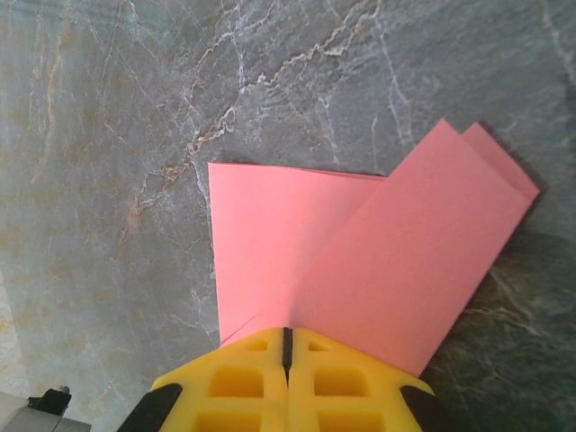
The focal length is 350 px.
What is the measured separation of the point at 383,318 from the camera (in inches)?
2.89

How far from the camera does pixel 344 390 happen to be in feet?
0.24

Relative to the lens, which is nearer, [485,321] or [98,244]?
[485,321]

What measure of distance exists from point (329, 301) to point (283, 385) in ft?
0.08

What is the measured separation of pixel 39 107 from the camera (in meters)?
0.23

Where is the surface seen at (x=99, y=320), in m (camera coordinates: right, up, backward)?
(-0.122, -0.068, -0.221)

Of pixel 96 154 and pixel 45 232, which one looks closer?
pixel 96 154

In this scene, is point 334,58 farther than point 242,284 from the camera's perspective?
No

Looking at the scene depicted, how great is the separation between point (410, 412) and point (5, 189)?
1.495ft

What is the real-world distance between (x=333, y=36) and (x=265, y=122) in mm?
26

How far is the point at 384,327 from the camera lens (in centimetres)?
7.3

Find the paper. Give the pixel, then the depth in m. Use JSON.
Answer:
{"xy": [378, 261], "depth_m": 0.072}

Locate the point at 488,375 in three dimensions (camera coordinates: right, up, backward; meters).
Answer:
(0.035, -0.029, -0.062)

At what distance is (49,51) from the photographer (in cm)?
19.2

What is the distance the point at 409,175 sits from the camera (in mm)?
65

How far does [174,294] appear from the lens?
14.1 cm

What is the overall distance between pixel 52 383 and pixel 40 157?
29.9cm

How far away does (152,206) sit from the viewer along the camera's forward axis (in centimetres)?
13.9
